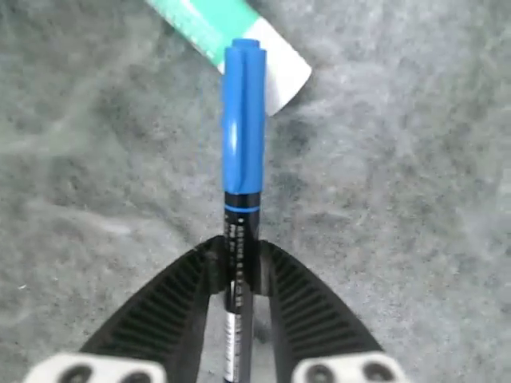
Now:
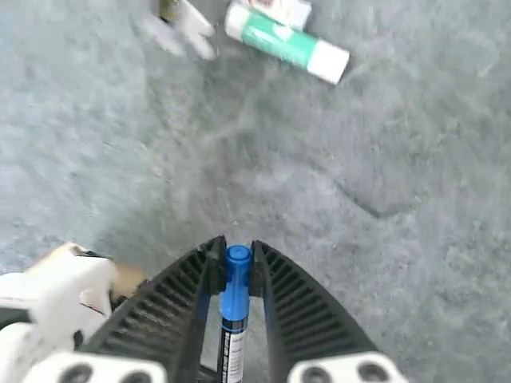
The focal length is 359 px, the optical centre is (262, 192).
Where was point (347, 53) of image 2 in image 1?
[308, 66]
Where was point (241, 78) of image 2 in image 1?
[81, 32]
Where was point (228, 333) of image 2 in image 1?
moved
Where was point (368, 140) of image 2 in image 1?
[289, 227]
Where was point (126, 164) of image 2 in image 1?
out of view
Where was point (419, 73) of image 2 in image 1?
[410, 152]
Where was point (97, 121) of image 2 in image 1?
out of view
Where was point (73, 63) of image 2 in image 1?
out of view
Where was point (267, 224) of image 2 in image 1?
[81, 303]
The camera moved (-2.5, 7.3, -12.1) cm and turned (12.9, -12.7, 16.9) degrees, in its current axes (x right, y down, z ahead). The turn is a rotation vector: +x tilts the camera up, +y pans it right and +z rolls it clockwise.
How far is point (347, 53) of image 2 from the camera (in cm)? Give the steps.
Same point in image 1: (308, 66)
Lens distortion: small
Without the rotation = (308, 66) rotated by (-12.9, 12.7, -16.9) degrees = (359, 128)
Parallax in y = 128 − 53 = 75 px
Pixels from centre = 128 − 192 = -64 px
Depth = (focal length × move down − pixels from centre × move ahead) ÷ parallax = (359 × 7.3 − (-64) × (-12.1)) ÷ 75 = (2620.7 − 774.4) ÷ 75 = 1846.3 ÷ 75 = 24.6 cm
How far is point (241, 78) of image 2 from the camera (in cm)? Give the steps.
Same point in image 1: (81, 32)
Lens distortion: small
Without the rotation = (81, 32) rotated by (-12.9, 12.7, -16.9) degrees = (156, 169)
Parallax in y = 169 − 78 = 91 px
Pixels from centre = 169 − 192 = -23 px
Depth = (focal length × move down − pixels from centre × move ahead) ÷ parallax = (359 × 7.3 − (-23) × (-12.1)) ÷ 91 = (2620.7 − 278.3) ÷ 91 = 2342.4 ÷ 91 = 25.7 cm
